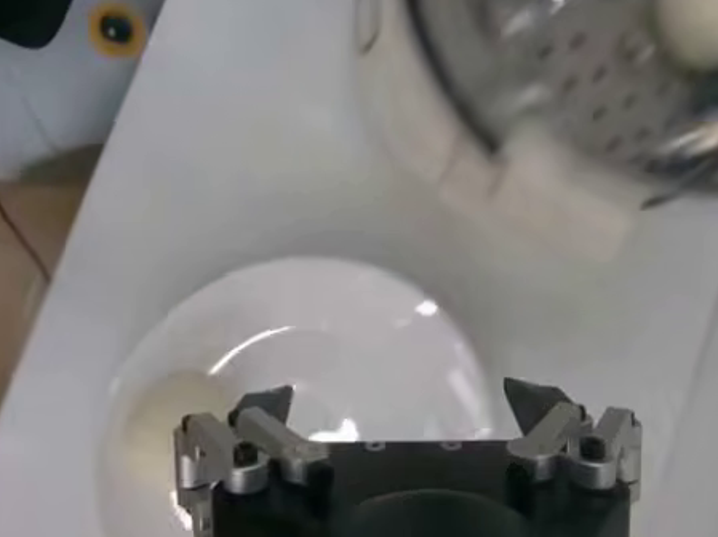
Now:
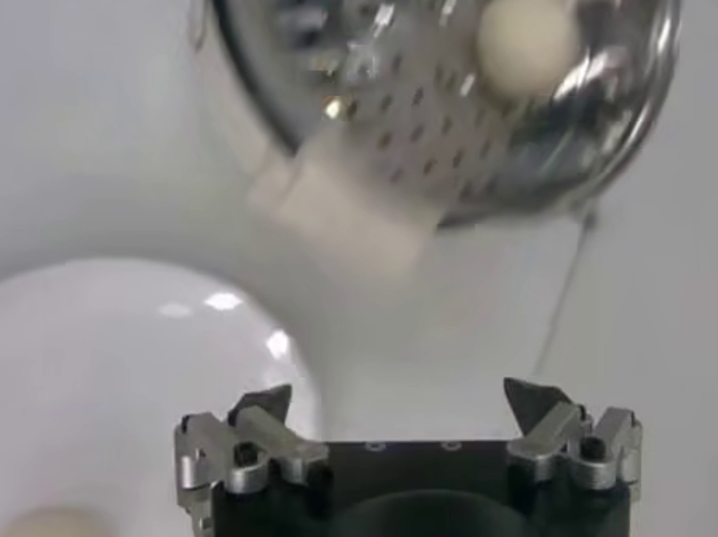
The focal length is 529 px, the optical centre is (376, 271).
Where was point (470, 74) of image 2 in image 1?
[650, 44]
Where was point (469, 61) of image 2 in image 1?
[648, 32]
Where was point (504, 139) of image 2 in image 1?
[688, 109]
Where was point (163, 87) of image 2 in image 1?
[328, 91]
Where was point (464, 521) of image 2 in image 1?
on the gripper
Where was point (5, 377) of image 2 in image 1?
[212, 371]
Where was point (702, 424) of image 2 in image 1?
out of view
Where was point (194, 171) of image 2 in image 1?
[359, 170]
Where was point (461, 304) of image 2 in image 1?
[623, 286]
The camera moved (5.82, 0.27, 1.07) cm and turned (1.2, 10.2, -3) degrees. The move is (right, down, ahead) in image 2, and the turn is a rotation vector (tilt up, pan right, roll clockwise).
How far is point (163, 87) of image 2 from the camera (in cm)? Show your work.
Match in image 1: (328, 91)
Lens distortion: small
With the camera's turn undone = (328, 91) rotated by (-1.2, -10.2, 3) degrees = (241, 93)
Parallax in x = 241 − 163 = 78 px
Pixels from centre = 241 − 376 = -135 px
Depth = (focal length × move right − pixels from centre × move ahead) / parallax = (529 × 5.82 − (-135) × 1.07) / 78 = (3078.78 − (-144.45)) / 78 = 3223.23 / 78 = 41.3 cm
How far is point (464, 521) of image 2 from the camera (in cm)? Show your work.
Match in image 1: it moves with the camera, so can't triangulate
Estimated depth ≈ 12.9 cm
